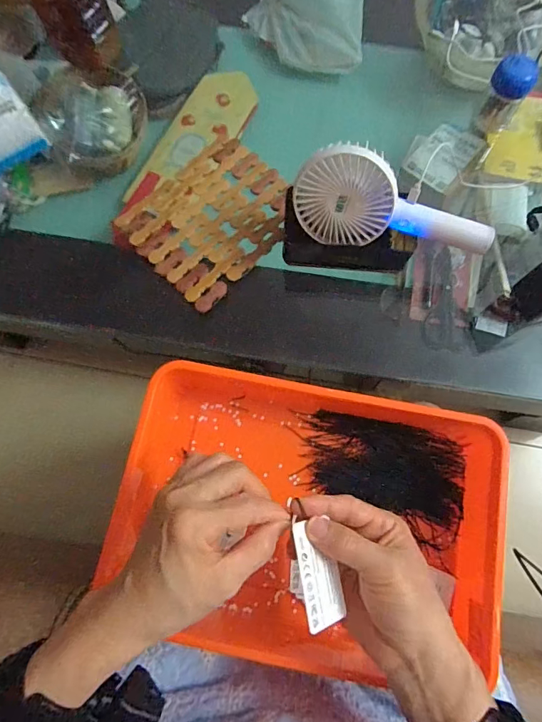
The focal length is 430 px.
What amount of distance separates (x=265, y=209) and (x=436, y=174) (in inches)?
12.04

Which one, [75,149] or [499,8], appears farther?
[499,8]

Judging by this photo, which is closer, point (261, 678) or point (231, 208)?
point (261, 678)

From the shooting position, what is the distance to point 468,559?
0.379 meters

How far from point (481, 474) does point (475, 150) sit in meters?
0.538

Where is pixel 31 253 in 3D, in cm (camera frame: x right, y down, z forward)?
(-40.5, -18.4, 74.2)

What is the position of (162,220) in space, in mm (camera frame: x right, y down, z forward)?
(-132, -174, 529)

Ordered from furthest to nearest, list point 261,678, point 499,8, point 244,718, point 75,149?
point 499,8 → point 75,149 → point 261,678 → point 244,718

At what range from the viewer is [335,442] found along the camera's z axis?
42.4 centimetres

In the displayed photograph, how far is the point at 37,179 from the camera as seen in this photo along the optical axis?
73.5 centimetres

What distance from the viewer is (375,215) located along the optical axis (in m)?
0.424

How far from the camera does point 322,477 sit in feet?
1.372

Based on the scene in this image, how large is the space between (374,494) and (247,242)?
0.319 metres

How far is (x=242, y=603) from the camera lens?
398mm

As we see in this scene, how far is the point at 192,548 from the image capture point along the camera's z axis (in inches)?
9.99

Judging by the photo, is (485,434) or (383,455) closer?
(485,434)

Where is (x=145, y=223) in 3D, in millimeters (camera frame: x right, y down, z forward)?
(-152, -170, 529)

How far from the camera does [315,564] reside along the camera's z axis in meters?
0.287

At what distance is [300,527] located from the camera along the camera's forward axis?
0.290 metres

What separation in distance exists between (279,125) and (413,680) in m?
0.836

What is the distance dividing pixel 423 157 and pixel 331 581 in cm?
63.3

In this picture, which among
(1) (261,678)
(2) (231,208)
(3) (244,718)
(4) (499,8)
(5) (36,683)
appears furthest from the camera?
(4) (499,8)

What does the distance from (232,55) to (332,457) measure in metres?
0.786
